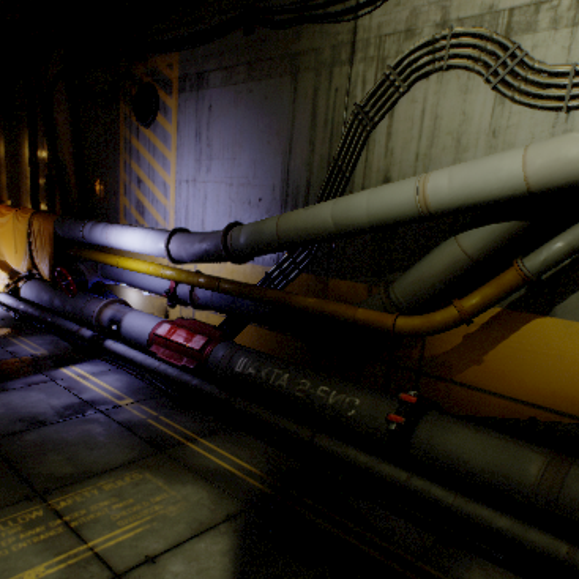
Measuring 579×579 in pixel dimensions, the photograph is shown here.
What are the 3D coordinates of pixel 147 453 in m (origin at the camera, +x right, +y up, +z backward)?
(-1.71, -1.96, -5.74)

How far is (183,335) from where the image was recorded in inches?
328

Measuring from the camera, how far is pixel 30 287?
40.1ft

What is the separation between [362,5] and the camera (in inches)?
280

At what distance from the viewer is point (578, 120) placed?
18.6ft

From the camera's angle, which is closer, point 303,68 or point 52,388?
point 52,388

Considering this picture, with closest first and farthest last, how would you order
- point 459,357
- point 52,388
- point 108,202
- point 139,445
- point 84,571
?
point 84,571 < point 139,445 < point 459,357 < point 52,388 < point 108,202

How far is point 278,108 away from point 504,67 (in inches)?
133

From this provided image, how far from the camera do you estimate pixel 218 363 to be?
25.2ft

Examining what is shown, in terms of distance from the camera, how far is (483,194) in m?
5.11

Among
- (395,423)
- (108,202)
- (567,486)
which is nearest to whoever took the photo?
(567,486)

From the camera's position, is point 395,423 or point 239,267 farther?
point 239,267

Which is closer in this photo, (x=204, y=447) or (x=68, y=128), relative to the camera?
(x=204, y=447)

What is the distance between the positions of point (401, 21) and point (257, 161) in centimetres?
288

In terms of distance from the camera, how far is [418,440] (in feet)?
18.3

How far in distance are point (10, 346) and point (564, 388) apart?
9.13 metres

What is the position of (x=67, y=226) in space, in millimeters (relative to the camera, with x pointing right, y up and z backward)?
(-4847, 1342, -10704)

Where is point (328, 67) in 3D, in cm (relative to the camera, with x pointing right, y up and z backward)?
(51, 312, -759)

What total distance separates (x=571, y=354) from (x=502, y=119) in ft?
8.95

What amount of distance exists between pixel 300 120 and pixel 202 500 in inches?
224

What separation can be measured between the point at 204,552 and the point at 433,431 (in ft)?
9.16

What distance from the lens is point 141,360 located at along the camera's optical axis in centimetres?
836

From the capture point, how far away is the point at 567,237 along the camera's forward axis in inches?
203
